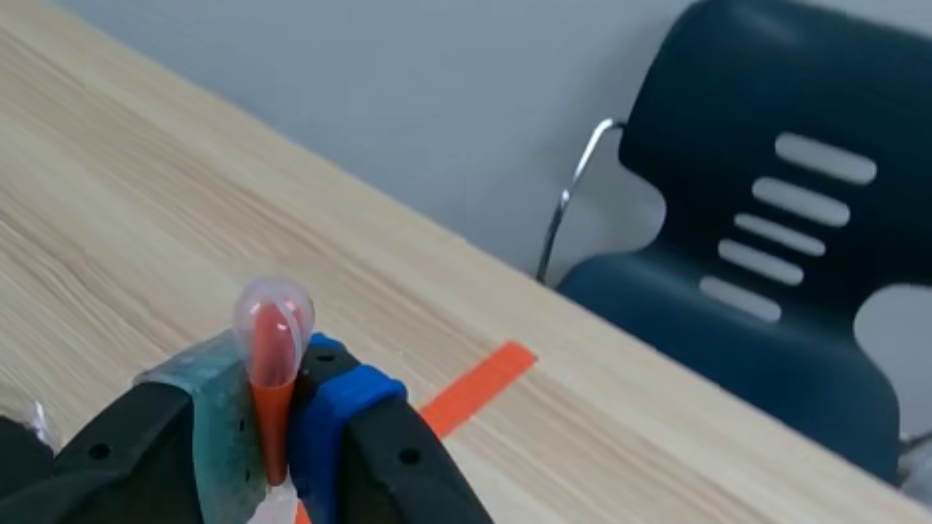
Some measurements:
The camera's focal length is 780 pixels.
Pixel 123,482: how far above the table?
21.1 cm

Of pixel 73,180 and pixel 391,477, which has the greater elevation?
pixel 391,477

